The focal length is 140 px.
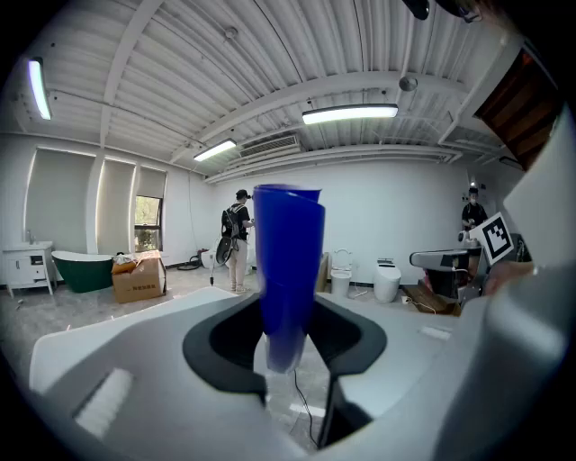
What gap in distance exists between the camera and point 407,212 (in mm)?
2153

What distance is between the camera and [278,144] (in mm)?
2360

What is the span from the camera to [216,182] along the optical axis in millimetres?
4045

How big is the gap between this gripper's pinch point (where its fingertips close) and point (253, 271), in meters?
3.394

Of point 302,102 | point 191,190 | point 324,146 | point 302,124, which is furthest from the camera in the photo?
point 191,190

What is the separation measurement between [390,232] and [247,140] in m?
3.251

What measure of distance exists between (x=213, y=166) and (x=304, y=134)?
274.9cm

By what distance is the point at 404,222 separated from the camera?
2177 millimetres

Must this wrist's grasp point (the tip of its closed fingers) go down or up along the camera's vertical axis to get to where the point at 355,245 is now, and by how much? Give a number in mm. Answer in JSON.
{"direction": "down", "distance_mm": 296}

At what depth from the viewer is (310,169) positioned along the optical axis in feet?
9.618

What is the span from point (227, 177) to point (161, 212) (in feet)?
6.647

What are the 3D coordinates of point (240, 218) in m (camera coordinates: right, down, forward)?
(-0.726, -0.163, 2.176)

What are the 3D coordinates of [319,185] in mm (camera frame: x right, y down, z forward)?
(769, -947, 2849)

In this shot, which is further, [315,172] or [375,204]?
[315,172]

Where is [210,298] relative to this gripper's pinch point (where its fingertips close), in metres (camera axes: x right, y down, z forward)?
(-0.701, 0.601, 0.979)

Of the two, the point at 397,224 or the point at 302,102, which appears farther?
the point at 397,224

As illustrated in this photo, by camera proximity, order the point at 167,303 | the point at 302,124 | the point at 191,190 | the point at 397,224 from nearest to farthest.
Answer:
the point at 167,303, the point at 302,124, the point at 397,224, the point at 191,190

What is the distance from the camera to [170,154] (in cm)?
257.1

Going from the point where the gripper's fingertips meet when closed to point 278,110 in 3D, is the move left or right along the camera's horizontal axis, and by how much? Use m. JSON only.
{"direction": "left", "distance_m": 0.103}

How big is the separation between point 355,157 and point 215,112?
268.9 cm

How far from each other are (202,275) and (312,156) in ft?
11.648

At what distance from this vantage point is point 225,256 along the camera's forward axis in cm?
202.7

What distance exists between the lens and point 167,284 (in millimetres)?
2090

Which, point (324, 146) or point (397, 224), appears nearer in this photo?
point (397, 224)

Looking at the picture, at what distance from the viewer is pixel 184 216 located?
11.049 feet

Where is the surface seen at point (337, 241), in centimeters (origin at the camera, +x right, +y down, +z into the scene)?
(110.4, 28.2, 270.8)

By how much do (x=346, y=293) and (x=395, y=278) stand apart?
2.818 ft
